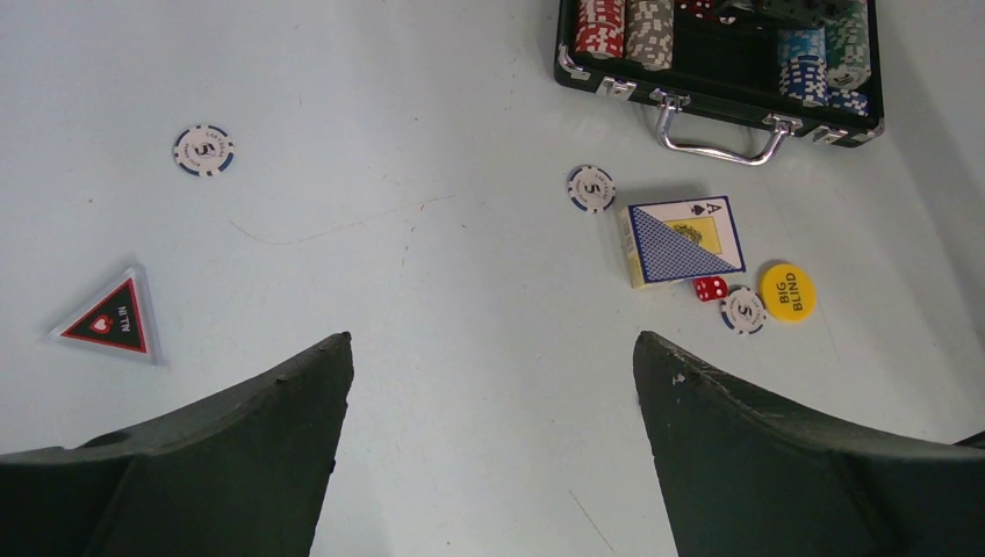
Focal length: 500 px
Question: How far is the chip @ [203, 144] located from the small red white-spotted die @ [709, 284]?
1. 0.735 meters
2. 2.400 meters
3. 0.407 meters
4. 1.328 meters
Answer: 3. 0.407 meters

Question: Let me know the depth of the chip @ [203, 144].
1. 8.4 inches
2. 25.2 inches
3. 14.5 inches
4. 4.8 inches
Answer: 3. 14.5 inches

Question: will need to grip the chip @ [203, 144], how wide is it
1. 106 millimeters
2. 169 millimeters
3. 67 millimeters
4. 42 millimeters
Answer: 4. 42 millimeters

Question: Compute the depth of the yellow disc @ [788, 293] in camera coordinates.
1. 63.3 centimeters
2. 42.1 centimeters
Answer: 2. 42.1 centimeters

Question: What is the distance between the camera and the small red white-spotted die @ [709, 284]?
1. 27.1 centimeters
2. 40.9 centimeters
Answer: 2. 40.9 centimeters

